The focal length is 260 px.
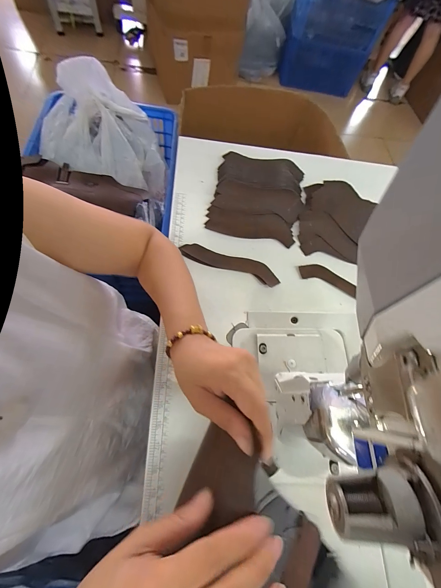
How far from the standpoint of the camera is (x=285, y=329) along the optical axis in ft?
1.403

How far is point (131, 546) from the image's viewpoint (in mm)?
177

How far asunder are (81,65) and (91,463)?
0.956m

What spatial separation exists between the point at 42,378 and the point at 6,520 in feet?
0.380

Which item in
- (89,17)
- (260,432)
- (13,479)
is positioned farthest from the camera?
(89,17)

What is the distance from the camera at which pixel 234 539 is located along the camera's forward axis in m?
0.167

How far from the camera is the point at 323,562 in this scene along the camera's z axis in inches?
12.02

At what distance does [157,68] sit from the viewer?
1780 millimetres

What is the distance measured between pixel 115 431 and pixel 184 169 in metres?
0.495

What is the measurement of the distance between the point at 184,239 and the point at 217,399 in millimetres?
329

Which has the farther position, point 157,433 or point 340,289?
point 340,289

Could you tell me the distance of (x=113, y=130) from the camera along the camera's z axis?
76.6 centimetres

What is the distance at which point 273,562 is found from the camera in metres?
0.169

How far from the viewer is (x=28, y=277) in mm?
228

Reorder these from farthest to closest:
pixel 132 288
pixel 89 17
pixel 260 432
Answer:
1. pixel 89 17
2. pixel 132 288
3. pixel 260 432

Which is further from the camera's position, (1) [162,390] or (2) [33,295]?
(1) [162,390]

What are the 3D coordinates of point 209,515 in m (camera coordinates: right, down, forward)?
(-0.008, 0.159, 0.190)

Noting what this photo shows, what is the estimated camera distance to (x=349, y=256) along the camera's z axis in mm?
513

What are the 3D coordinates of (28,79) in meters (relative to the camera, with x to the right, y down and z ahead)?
(-1.305, -1.454, 1.795)

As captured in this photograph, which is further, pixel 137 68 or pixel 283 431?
pixel 137 68

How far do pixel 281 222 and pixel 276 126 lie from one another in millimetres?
676

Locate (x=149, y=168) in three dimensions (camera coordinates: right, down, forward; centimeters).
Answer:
(-22.3, -39.6, 83.3)

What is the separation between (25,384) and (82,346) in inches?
2.76
